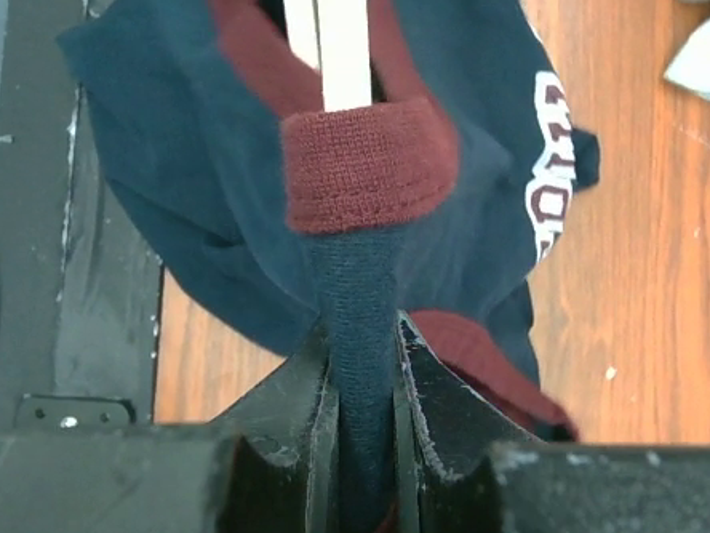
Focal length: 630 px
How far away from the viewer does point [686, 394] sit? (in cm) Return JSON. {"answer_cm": 39.1}
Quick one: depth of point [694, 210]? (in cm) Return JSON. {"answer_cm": 39.1}
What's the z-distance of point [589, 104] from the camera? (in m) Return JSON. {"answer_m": 0.393}
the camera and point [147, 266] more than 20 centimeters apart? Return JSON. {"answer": true}
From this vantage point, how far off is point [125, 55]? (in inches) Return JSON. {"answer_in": 13.6}
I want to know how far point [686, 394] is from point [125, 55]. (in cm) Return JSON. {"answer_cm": 39.2}
